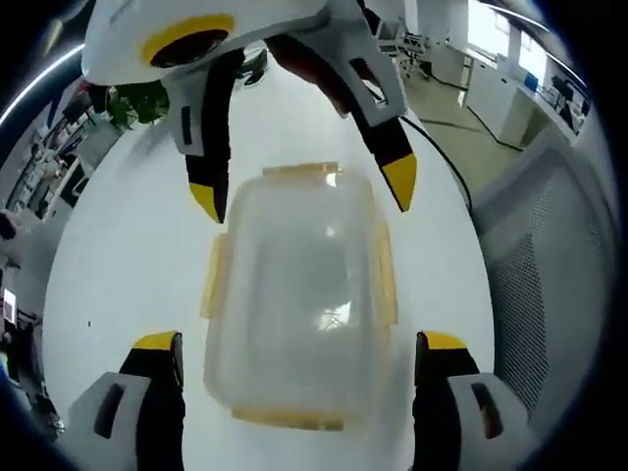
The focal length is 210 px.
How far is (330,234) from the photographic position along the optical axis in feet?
0.698

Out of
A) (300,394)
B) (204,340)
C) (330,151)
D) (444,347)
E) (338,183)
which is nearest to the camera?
(444,347)

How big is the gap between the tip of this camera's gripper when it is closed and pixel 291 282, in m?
0.072

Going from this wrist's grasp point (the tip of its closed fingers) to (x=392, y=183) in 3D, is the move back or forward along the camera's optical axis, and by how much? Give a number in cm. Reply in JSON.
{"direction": "back", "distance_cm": 1.9}

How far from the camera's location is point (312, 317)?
17.6 cm

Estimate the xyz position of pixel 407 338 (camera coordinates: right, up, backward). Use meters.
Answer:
(0.087, -0.088, -0.154)

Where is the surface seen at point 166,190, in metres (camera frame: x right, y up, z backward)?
(-0.253, 0.084, -0.298)

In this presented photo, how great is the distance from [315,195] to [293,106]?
249 millimetres

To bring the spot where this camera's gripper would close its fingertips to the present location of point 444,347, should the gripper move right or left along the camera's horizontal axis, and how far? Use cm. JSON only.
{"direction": "right", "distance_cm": 6.8}

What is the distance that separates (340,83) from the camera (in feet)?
0.243

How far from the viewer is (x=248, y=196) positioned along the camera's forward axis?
0.831 ft

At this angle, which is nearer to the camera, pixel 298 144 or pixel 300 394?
pixel 300 394

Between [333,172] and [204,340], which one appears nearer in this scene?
[204,340]

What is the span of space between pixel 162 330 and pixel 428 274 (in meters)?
0.300

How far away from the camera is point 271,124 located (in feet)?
1.095

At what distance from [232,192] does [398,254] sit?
0.718ft

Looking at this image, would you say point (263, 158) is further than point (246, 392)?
Yes

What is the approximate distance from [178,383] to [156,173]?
1.435 ft

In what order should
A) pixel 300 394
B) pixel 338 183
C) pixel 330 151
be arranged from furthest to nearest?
pixel 330 151, pixel 338 183, pixel 300 394

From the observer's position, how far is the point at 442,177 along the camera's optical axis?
0.231 meters

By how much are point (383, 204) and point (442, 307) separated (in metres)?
0.128

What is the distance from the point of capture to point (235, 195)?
0.846 ft

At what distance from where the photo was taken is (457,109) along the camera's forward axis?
1.668 meters

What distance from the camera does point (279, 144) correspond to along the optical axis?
29.8 centimetres

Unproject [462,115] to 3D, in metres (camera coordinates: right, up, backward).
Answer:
(1.790, 1.437, -1.605)

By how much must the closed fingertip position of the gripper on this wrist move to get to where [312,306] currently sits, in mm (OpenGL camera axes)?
(5, -11, -57)

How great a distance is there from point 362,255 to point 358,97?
0.148 metres
